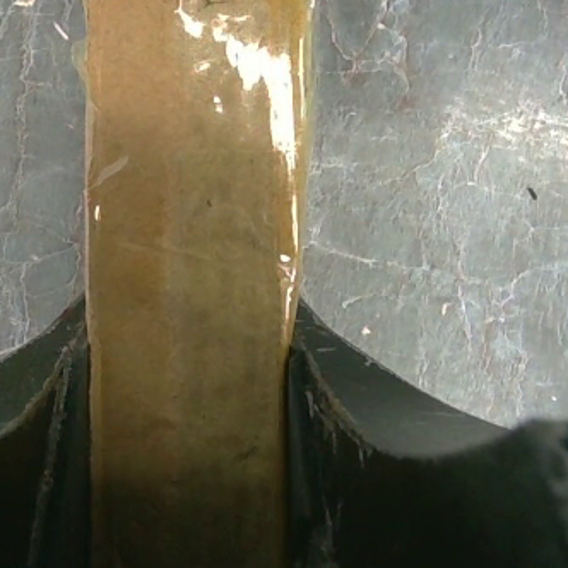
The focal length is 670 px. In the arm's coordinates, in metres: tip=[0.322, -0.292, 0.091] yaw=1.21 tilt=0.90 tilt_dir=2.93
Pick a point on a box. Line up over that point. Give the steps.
Box: pixel (195, 223)
Spot straight below the gripper: (189, 296)
Error right in the image: about 0.011 m
Error up in the image: about 0.016 m
Image right, in the arm's axes = (cos(yaw), sin(yaw)) = (cos(1.21), sin(1.21)) = (0.353, 0.936)
Image up, in the arm's axes = (-sin(yaw), cos(yaw)) = (-0.936, 0.353)
Move = error right * image right + error up * image up = 0.011 * (0.353, 0.936) + 0.016 * (-0.936, 0.353) = (-0.011, 0.016) m
New position = tip + move = (0.322, -0.292) + (-0.011, 0.016) = (0.311, -0.276) m
Length of the move = sqrt((-0.011)^2 + 0.016^2) = 0.019 m
Lined up before moving (within 0.02 m)? 0.019 < 0.02, so yes
